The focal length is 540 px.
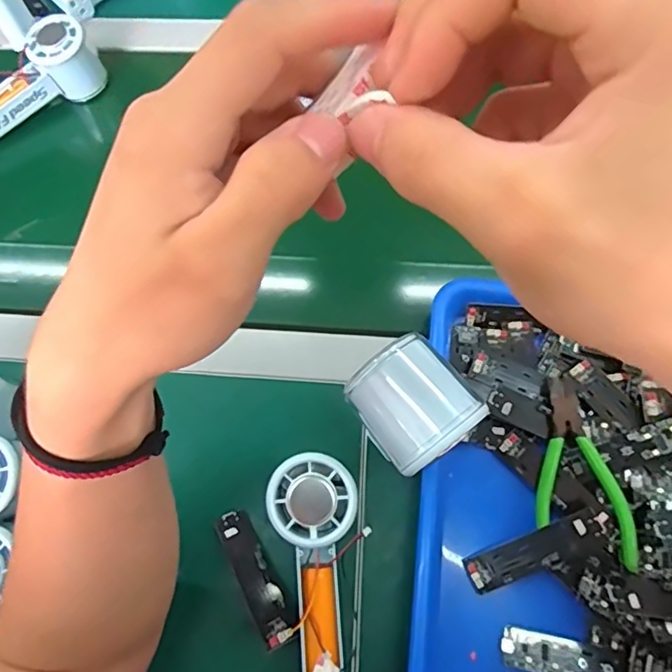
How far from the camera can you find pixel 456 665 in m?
0.360

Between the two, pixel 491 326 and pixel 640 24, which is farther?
pixel 491 326

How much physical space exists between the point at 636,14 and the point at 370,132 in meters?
0.065

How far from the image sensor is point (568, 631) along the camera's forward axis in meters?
0.368

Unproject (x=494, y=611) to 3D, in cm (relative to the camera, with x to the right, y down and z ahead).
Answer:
(10.5, 18.3, 37.2)

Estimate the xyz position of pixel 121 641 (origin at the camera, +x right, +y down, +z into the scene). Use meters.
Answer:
(-0.116, 0.165, 0.289)

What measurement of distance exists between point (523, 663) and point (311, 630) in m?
0.139

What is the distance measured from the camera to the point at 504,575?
0.373m

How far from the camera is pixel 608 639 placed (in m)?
0.366

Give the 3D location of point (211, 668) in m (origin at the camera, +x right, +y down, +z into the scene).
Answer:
(-0.085, 0.224, 0.366)

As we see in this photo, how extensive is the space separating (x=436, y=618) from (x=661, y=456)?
18.5cm

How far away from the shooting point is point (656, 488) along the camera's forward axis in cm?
37.7

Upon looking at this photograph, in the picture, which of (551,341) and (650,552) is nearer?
(650,552)

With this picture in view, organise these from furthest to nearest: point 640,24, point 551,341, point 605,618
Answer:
point 551,341 → point 605,618 → point 640,24

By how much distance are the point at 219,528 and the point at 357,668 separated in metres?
0.130

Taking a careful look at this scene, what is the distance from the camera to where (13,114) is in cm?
50.3

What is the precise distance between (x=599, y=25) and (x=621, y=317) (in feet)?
0.213

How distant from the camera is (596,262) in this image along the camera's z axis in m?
0.125

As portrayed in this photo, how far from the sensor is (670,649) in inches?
13.68

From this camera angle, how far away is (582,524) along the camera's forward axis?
36.7 cm

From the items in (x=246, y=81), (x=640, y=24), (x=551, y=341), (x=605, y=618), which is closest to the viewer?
(x=640, y=24)

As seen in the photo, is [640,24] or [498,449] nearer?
[640,24]

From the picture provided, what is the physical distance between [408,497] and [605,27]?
341mm
